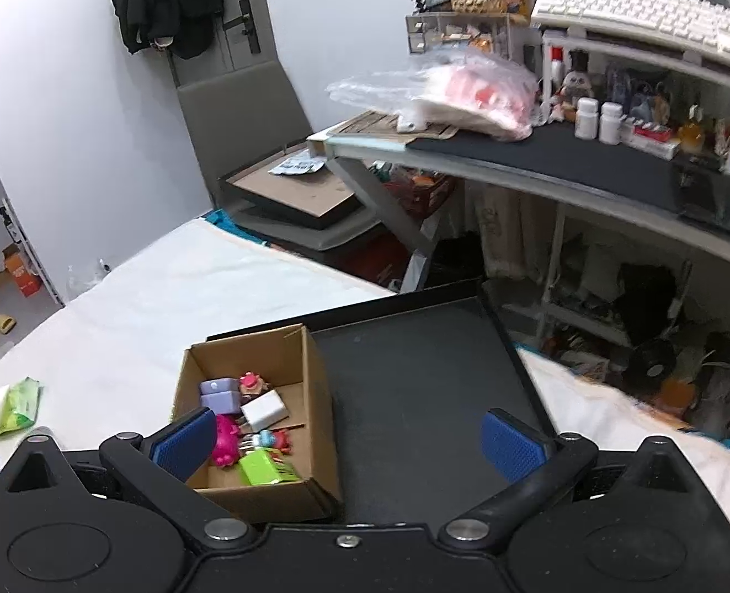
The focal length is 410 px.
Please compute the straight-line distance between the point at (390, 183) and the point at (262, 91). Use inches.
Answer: Approximately 23.3 inches
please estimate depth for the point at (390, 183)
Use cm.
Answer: Approximately 78.6 centimetres
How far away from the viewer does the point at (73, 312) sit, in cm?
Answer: Approximately 72.8 centimetres
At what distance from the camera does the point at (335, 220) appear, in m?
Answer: Approximately 0.859 metres
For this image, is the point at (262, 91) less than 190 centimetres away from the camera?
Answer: Yep
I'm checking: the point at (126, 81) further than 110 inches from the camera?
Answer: Nope
